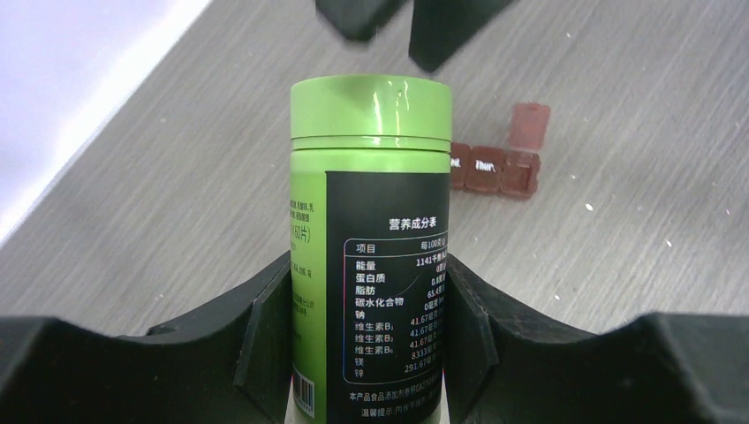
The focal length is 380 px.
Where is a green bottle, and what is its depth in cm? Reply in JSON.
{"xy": [370, 119], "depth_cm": 9.4}
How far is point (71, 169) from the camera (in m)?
0.468
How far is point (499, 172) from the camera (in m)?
0.320
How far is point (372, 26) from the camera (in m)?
0.063
